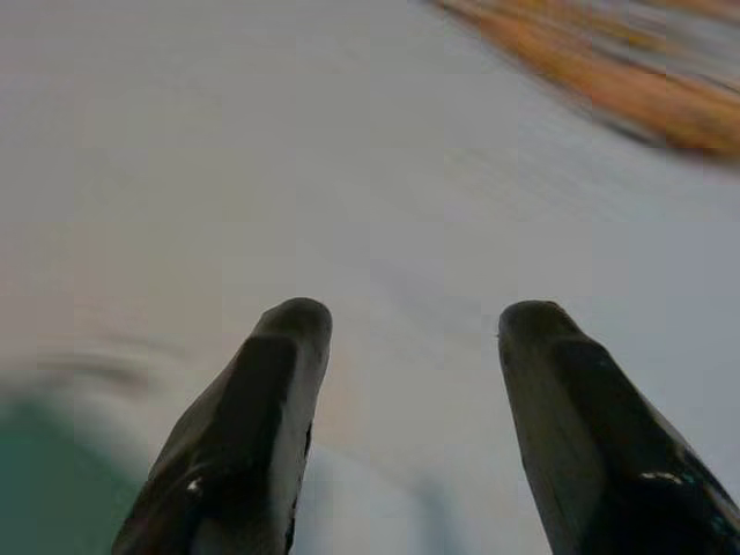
- The spot at pixel (591, 230) vs the spot at pixel (415, 494), which is nearer the lens? Answer in a sentence.
- Between the spot at pixel (591, 230) and the spot at pixel (415, 494), the one more in the foreground is the spot at pixel (415, 494).
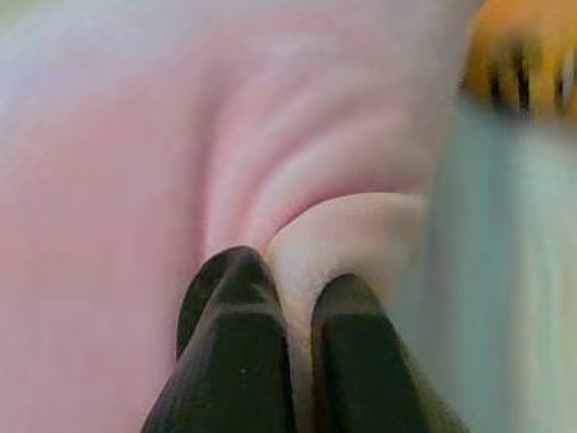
- The spot at pixel (307, 307) vs the spot at pixel (542, 379), which is nearer the lens? Answer in a sentence.
- Between the spot at pixel (307, 307) and the spot at pixel (542, 379), the one more in the foreground is the spot at pixel (307, 307).
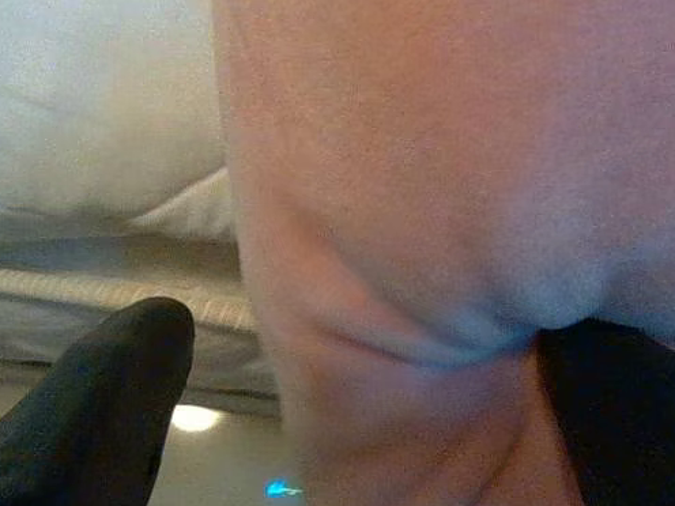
- The spot at pixel (389, 41) vs the spot at pixel (125, 75), which is nearer the lens? Answer in a sentence.
- Between the spot at pixel (389, 41) and the spot at pixel (125, 75), the one more in the foreground is the spot at pixel (389, 41).
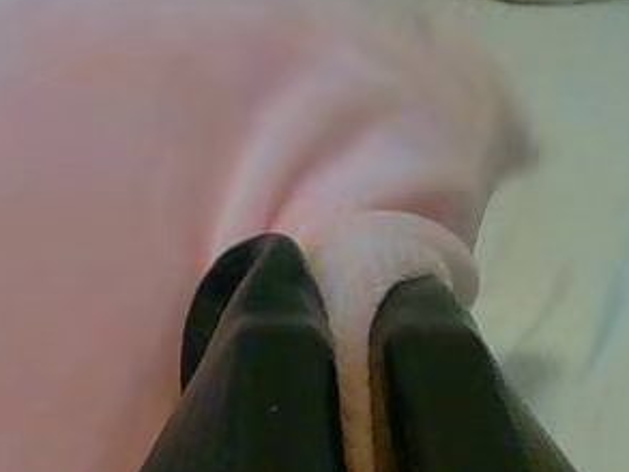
- The spot at pixel (423, 376) vs the spot at pixel (318, 146), which is nearer the lens? Answer in a sentence.
- Between the spot at pixel (423, 376) and the spot at pixel (318, 146), the one more in the foreground is the spot at pixel (423, 376).
